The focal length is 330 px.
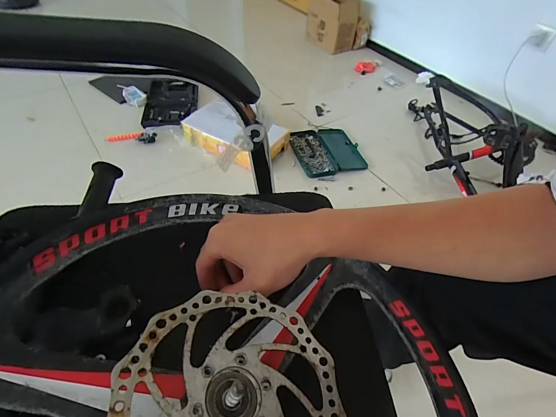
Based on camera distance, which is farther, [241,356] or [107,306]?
[107,306]

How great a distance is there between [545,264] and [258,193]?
0.310 m

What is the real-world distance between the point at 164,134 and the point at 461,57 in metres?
1.335

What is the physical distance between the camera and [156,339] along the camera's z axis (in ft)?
0.746

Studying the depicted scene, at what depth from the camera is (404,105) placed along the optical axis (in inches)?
60.57

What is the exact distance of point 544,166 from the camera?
4.215ft

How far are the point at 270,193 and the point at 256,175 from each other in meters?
0.033

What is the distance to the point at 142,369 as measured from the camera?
21.4 centimetres

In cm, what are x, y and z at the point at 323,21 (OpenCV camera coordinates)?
(24.3, -101.0, 175.8)

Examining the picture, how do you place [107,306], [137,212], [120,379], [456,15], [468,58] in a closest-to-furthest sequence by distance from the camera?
1. [120,379]
2. [107,306]
3. [137,212]
4. [456,15]
5. [468,58]

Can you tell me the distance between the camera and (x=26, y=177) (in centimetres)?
92.4

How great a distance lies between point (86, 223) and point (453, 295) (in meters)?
0.369

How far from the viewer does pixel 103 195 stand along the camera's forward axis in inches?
16.15

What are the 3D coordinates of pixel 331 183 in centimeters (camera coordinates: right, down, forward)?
(18.6, -8.6, 112.4)

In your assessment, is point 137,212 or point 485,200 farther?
point 137,212

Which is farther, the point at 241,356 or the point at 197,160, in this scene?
the point at 197,160

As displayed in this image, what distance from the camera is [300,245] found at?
26.8 centimetres

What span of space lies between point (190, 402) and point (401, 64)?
189.1cm

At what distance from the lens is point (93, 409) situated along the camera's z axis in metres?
0.221

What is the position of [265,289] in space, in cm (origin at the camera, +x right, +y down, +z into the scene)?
(-1.1, 7.0, 28.1)

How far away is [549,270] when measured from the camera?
269mm

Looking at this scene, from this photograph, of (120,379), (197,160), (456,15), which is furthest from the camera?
(456,15)

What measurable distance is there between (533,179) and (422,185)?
346mm
